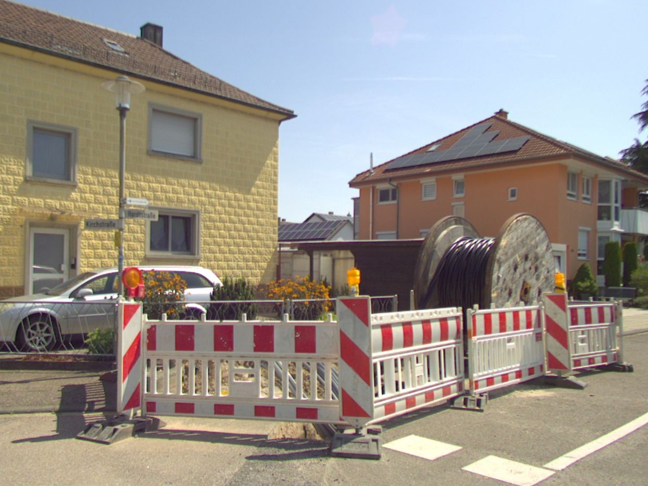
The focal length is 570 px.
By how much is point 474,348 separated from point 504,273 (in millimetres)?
2692

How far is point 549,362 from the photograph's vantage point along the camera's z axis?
837cm

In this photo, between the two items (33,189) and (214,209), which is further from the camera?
(214,209)

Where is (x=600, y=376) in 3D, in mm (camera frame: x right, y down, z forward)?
(4050, 1932, 9148)

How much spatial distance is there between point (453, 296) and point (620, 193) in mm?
27183

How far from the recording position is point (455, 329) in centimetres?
664

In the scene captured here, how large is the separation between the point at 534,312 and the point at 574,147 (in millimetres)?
27510

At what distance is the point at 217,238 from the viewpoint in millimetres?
17396

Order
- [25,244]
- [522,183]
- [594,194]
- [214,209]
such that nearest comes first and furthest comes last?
[25,244] < [214,209] < [522,183] < [594,194]

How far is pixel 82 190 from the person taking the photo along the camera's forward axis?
46.1 ft

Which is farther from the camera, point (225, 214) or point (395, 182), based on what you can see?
point (395, 182)

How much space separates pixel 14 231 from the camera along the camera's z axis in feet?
41.8

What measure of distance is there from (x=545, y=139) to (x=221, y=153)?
19164 mm

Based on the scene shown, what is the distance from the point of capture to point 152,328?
550 cm

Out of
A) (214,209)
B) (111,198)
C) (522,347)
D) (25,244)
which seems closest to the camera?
(522,347)

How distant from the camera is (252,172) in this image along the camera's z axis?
60.8 feet

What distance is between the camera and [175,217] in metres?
16.6

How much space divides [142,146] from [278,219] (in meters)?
5.55

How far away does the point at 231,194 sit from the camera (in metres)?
17.8

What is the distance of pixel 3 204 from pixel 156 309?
6739mm

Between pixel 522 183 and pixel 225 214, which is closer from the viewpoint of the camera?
pixel 225 214

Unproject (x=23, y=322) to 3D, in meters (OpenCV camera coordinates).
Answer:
(-5.25, 1.35, 9.29)

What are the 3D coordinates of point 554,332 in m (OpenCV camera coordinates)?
(3.14, 1.22, 8.46)
